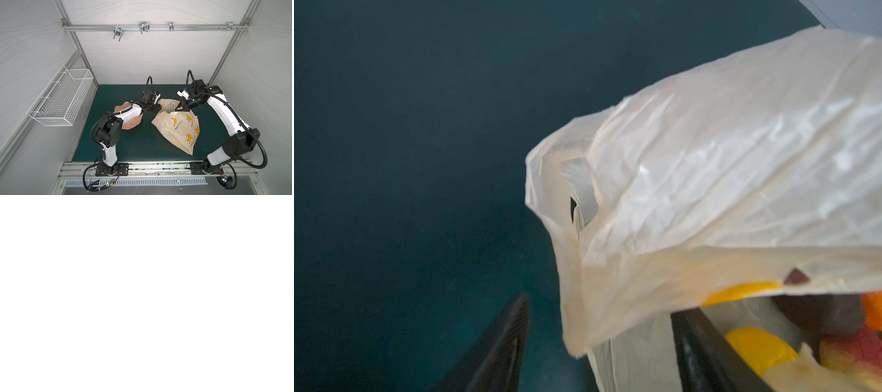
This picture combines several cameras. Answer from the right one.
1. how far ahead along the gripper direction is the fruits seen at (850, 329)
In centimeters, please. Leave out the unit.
5.2
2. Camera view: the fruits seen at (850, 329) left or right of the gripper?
right
